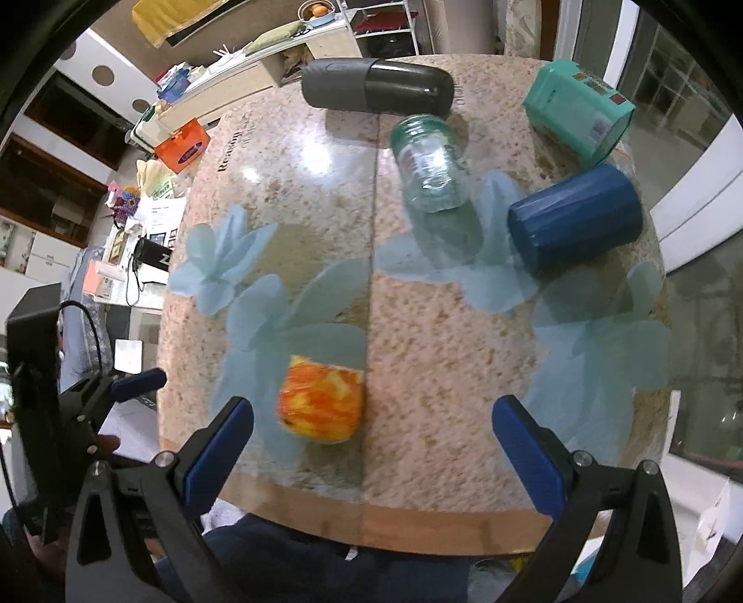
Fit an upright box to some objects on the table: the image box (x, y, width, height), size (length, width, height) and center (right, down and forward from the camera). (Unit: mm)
1. green plastic container: [391, 114, 78, 99]; [78, 55, 65]; [52, -124, 239] mm

